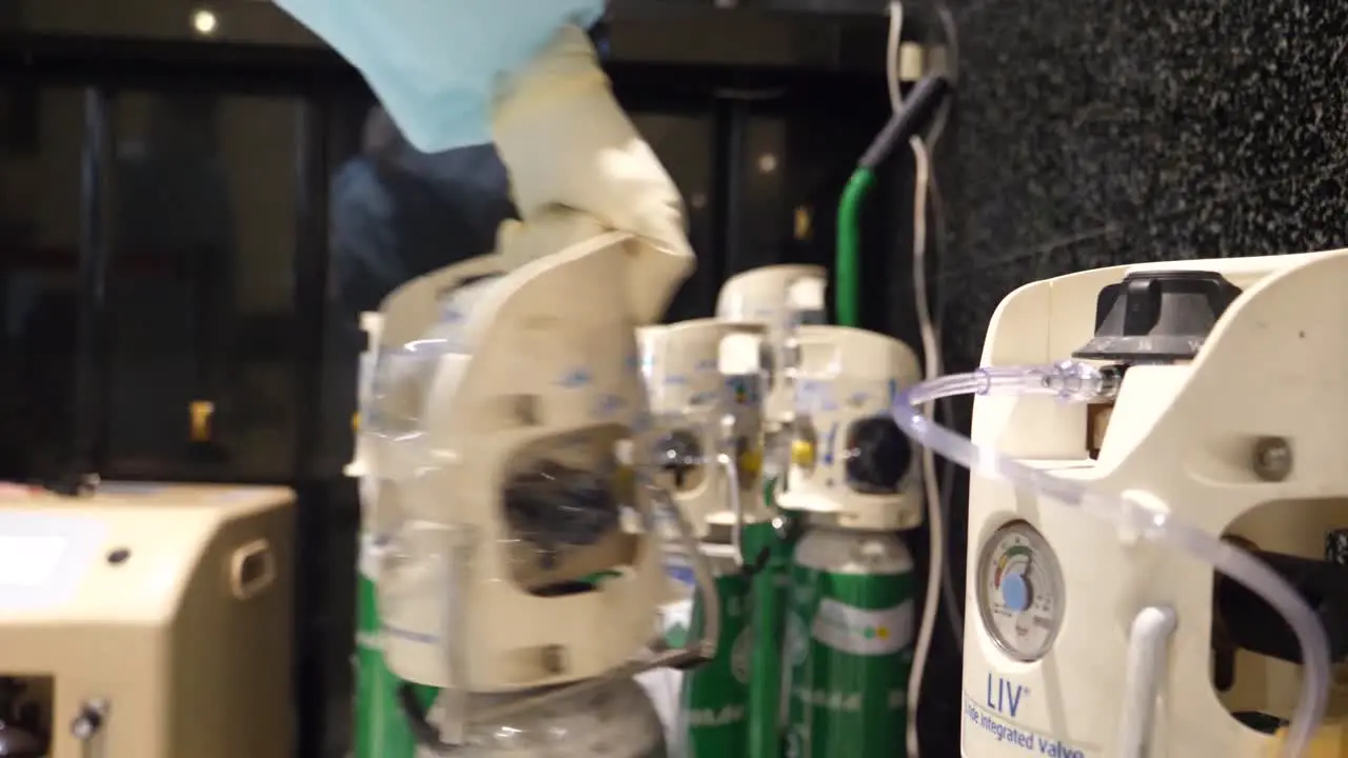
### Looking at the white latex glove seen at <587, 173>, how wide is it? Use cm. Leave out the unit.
9.0

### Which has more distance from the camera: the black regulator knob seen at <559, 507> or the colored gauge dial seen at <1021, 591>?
black regulator knob

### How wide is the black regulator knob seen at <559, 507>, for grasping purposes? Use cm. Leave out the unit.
5.7

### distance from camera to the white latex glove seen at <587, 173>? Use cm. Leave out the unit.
69.7

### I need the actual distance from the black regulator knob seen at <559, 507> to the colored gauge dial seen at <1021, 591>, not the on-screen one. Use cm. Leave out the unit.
26.6

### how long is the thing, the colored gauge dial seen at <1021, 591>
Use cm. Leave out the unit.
4.8

